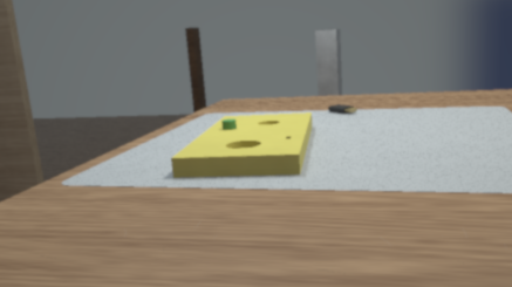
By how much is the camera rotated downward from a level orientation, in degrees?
~13 deg
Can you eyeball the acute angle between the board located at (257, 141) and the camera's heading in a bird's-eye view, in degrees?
~10 deg
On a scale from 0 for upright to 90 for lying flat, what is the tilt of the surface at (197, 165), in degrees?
~0 deg
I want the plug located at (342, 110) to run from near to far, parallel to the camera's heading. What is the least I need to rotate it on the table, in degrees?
~33 deg
